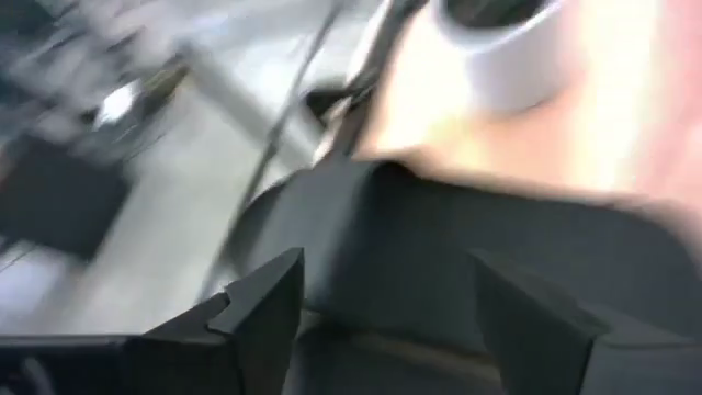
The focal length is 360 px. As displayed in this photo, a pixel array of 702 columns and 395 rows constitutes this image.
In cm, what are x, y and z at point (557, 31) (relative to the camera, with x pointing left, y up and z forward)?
(-13.0, 10.9, 22.5)

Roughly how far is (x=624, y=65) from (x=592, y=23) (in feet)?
0.16

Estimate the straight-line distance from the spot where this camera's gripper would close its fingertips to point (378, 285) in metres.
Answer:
0.12

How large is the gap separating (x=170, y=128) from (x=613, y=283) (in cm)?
263.2

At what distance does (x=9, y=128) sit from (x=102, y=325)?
4.156 ft

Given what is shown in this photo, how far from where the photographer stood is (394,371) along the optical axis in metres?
0.21

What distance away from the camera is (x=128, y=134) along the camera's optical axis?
8.280 ft

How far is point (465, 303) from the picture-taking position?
209 mm

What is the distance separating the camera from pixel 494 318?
3.47 inches

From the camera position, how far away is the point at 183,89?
252.1 centimetres

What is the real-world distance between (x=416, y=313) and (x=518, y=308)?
0.14 metres

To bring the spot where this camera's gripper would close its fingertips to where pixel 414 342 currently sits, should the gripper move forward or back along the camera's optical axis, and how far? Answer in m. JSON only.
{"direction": "forward", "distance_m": 0.101}

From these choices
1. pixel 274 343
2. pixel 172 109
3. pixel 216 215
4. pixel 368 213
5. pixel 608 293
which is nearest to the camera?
pixel 274 343

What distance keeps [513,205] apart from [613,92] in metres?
0.11

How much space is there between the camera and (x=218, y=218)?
1744 millimetres

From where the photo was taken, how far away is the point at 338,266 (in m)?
0.24

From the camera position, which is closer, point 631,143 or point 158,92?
point 631,143

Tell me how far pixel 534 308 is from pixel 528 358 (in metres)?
0.01

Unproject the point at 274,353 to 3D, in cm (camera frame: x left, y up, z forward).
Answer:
(1.8, -3.4, 7.8)

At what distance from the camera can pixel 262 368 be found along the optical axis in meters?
0.07

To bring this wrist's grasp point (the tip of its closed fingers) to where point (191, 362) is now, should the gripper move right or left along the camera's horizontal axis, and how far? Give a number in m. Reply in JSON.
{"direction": "left", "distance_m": 0.031}

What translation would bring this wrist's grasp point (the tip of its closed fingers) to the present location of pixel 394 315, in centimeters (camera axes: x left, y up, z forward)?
(-1.4, -5.1, 10.6)

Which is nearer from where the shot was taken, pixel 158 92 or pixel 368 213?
pixel 368 213

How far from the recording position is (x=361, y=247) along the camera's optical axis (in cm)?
24.3

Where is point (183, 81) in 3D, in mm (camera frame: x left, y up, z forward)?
(1242, 866, 2569)

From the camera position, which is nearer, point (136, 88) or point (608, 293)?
point (608, 293)

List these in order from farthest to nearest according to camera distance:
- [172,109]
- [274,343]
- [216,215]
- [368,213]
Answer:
1. [172,109]
2. [216,215]
3. [368,213]
4. [274,343]
